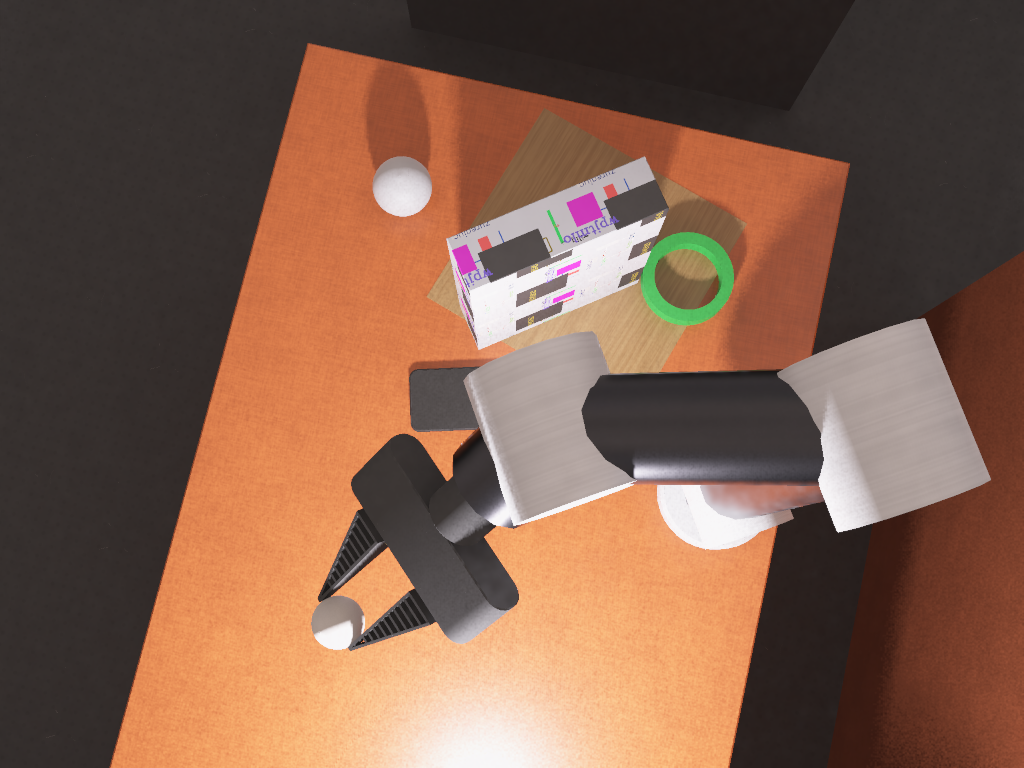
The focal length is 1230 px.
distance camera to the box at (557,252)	1.10 meters
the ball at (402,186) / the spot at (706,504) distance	0.48 meters
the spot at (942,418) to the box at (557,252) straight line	0.47 meters
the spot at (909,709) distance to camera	1.63 meters
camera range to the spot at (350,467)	1.36 meters
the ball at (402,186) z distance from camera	1.35 meters
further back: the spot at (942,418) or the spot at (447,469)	the spot at (447,469)
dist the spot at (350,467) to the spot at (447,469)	0.11 meters
